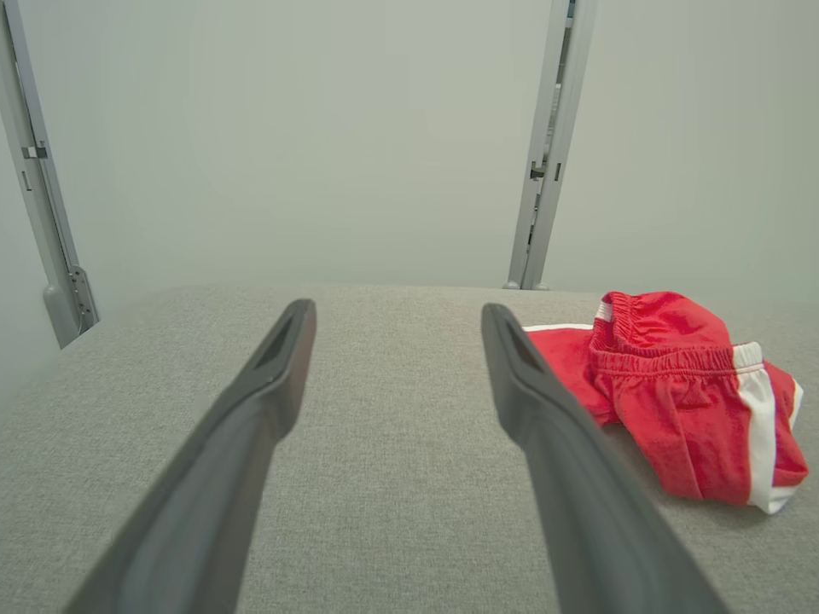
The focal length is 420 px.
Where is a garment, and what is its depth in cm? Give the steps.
Position in the image: (680, 396)
Opposite edges: (635, 440), (732, 343)
Apparent size = √((732 − 635)² + (440 − 343)²) = 137 px
True size ≈ 8.8 cm
Distance = focal length × true size ÷ apparent size = 420 × 8.8 ÷ 137 = 27.0 cm
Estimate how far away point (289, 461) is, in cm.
28.4
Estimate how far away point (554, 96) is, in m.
0.777
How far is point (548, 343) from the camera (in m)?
0.398
